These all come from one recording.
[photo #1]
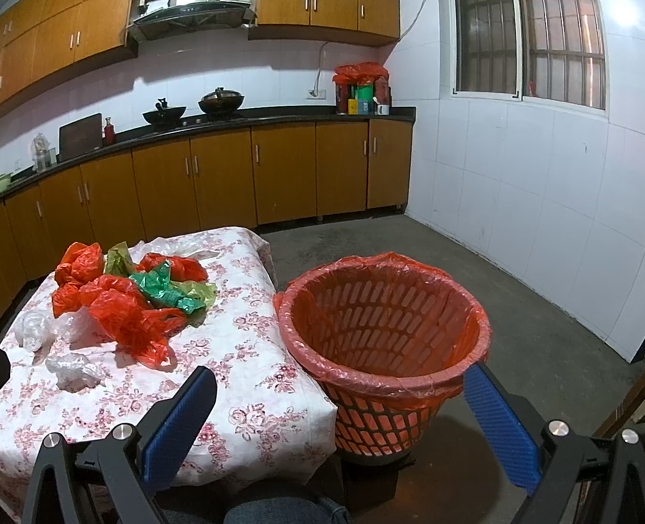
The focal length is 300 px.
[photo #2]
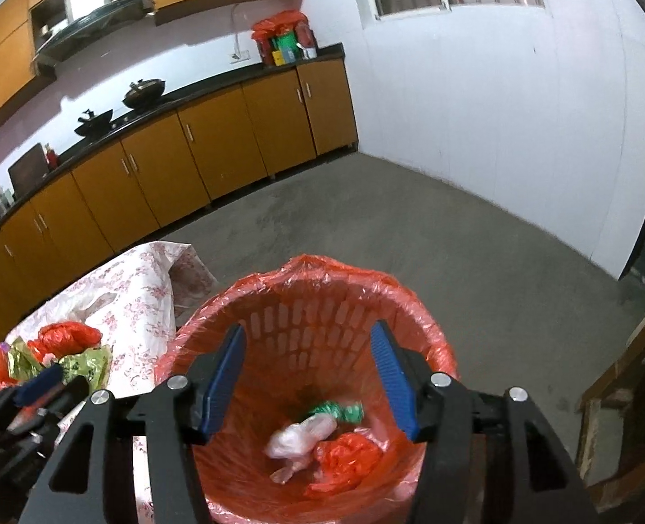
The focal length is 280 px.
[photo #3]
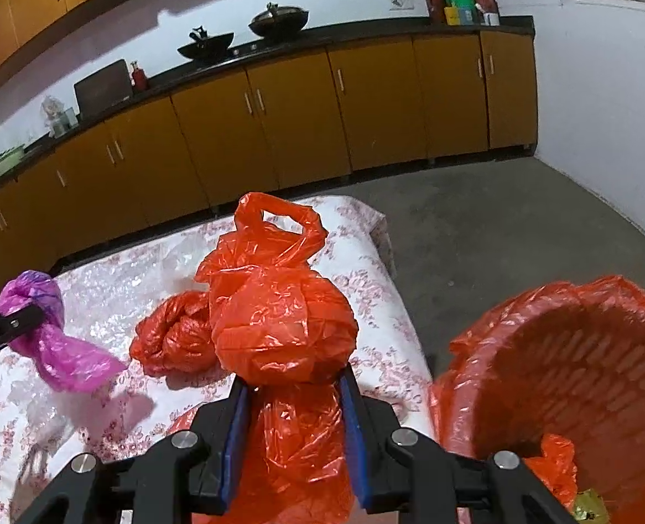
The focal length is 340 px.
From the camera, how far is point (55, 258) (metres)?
1.69 m
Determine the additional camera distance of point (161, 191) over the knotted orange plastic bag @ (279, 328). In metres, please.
1.52 m
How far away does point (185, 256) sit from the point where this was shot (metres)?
0.33 m
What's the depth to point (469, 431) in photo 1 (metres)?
0.67 m
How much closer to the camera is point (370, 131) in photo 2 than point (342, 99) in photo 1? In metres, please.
0.38 m
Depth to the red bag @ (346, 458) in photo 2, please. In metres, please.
0.32 m
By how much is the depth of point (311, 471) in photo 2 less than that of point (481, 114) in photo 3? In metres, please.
1.23 m
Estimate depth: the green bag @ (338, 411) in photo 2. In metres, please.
0.41 m
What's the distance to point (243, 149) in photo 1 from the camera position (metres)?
1.71 m
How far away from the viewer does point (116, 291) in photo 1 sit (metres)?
0.30 m
